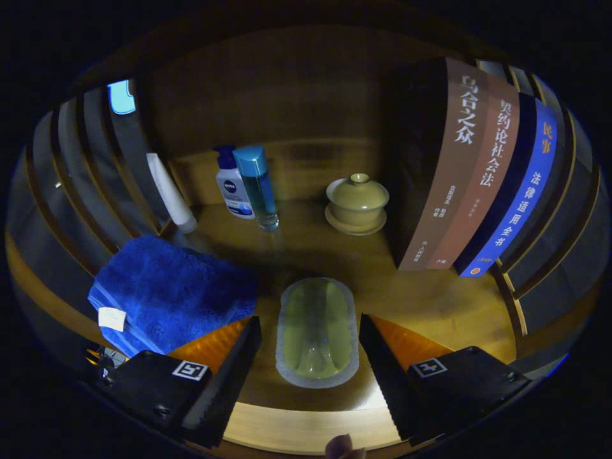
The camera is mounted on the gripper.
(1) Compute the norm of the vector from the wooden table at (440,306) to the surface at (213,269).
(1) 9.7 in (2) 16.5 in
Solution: (1)
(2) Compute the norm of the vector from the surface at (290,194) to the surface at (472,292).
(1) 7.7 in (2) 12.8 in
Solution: (2)
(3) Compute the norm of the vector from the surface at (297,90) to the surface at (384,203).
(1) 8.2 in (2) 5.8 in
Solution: (1)
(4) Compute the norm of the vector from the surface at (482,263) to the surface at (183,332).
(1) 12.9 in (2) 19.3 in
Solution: (1)
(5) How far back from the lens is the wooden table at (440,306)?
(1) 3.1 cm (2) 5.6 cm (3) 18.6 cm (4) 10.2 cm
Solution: (3)
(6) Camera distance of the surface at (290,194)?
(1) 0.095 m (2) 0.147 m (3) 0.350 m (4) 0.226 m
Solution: (3)
